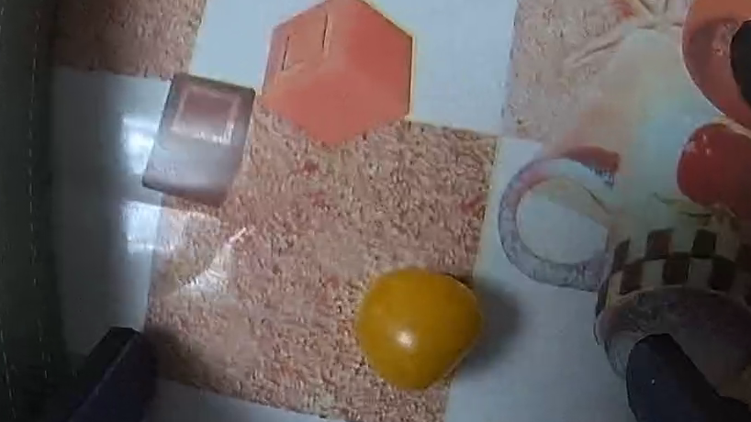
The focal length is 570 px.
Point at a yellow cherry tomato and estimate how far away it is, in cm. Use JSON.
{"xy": [418, 327], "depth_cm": 9.4}
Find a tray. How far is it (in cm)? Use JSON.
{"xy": [7, 60], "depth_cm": 9.5}
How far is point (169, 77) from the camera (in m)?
0.115
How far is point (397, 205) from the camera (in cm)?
11.3
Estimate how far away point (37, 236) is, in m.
0.105
